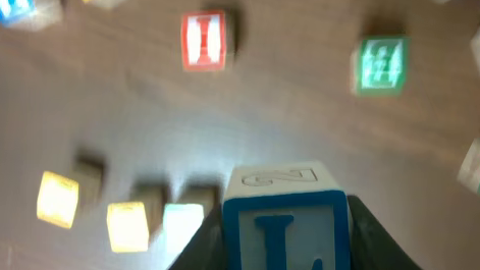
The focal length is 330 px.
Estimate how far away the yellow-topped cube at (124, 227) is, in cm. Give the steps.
Real span ≈ 3.0 cm
Edge pixels: (108, 229), (147, 225)
Span in the image = √((147 - 108)² + (229 - 225)²) = 39 px
Depth = focal length · real span / span in the image = 330 · 3.0 / 39 = 25.4 cm
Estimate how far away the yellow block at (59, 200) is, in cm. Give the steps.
Real span ≈ 3.0 cm
Edge pixels: (38, 195), (76, 204)
Span in the image = √((76 - 38)² + (204 - 195)²) = 39 px
Depth = focal length · real span / span in the image = 330 · 3.0 / 39 = 25.4 cm
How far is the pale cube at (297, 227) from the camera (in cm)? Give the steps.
Real span ≈ 3.0 cm
Edge pixels: (224, 229), (348, 226)
Span in the image = √((348 - 224)² + (229 - 226)²) = 124 px
Depth = focal length · real span / span in the image = 330 · 3.0 / 124 = 8.0 cm
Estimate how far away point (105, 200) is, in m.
0.28
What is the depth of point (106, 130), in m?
0.27
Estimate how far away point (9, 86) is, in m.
0.28
